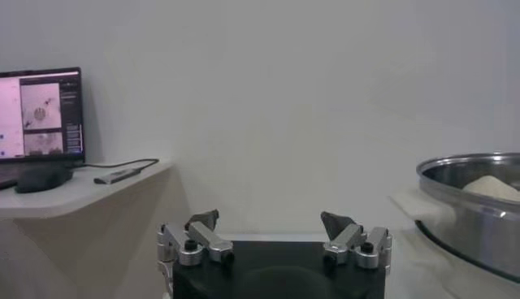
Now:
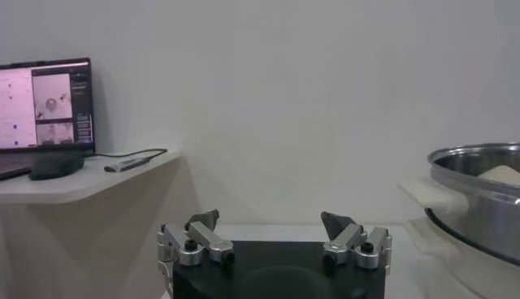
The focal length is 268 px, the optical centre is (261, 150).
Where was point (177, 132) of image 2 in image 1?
[169, 142]
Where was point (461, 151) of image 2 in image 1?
[448, 161]
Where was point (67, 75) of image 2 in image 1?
[56, 85]
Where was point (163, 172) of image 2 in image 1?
[155, 182]
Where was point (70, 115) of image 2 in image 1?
[59, 125]
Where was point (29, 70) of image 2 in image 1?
[17, 79]
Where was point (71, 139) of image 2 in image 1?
[59, 149]
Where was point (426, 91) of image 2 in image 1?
[414, 101]
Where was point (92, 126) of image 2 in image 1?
[82, 136]
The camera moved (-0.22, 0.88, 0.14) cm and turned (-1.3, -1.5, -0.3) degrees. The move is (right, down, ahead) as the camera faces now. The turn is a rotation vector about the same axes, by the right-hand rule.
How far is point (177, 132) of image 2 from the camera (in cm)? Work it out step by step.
In image 1: (169, 142)
Lens distortion: small
Corrected for the turn = (169, 142) rotated by (1.3, 1.5, 0.3) degrees = (177, 136)
Disparity in y = 136 - 132 = 4 px, too small to triangulate
Depth: about 70.5 cm
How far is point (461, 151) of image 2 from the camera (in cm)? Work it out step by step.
In image 1: (448, 161)
Lens distortion: small
Corrected for the turn = (448, 161) rotated by (1.3, 1.5, 0.3) degrees = (458, 156)
Disparity in y = 156 - 151 = 5 px, too small to triangulate
Depth: about 40.8 cm
